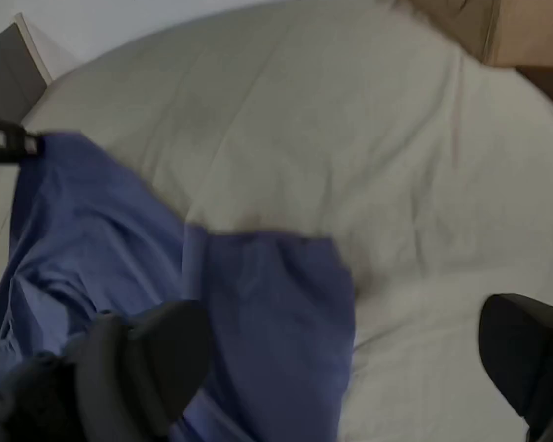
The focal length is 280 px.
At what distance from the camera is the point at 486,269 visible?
181mm

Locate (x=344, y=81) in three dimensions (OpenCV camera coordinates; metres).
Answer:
(0.092, -0.199, 0.357)

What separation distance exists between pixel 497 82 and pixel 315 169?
32.2 centimetres

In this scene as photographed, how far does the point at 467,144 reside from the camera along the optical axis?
0.247 meters

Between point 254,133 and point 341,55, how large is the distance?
0.729 ft

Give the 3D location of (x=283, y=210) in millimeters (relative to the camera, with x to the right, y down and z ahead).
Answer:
(7, -10, 264)

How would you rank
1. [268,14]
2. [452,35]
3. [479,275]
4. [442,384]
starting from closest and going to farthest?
[442,384] < [479,275] < [452,35] < [268,14]

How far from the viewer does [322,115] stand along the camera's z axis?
32.4 cm

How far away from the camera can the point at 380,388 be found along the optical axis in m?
0.167

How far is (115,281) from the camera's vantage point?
258 millimetres

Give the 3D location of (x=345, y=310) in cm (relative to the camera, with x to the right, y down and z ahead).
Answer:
(4.7, 6.7, 19.7)

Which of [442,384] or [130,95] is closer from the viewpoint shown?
[442,384]

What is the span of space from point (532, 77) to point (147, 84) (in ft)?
2.400

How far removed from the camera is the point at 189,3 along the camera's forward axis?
0.743 m

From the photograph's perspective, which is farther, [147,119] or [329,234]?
[147,119]

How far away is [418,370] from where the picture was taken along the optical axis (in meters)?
0.165

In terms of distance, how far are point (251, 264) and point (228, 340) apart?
6.5cm

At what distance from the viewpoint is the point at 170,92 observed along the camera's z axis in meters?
0.453

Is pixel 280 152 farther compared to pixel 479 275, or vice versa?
pixel 280 152

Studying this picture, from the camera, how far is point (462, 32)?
35.2cm

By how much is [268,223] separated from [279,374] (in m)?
0.131

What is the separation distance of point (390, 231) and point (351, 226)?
3.5 centimetres

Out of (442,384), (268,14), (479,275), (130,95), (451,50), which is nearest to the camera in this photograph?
(442,384)
